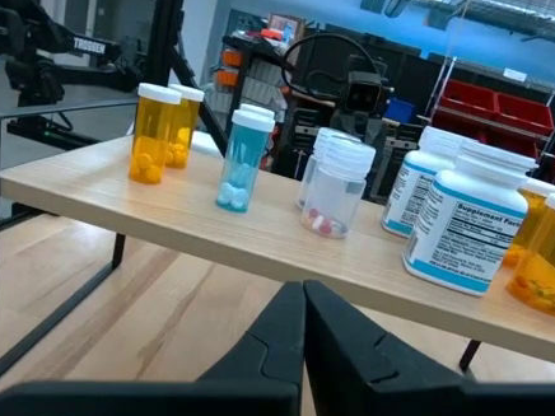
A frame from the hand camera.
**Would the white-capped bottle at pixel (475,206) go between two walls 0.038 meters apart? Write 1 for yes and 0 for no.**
0

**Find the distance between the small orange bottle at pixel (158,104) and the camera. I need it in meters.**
Close to 0.255 meters.

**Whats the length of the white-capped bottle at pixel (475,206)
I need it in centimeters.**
close to 8.2 centimeters

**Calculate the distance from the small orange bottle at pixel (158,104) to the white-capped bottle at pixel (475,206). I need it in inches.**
It's about 7.7 inches.

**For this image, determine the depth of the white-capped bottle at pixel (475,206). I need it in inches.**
Maybe 8.9 inches.

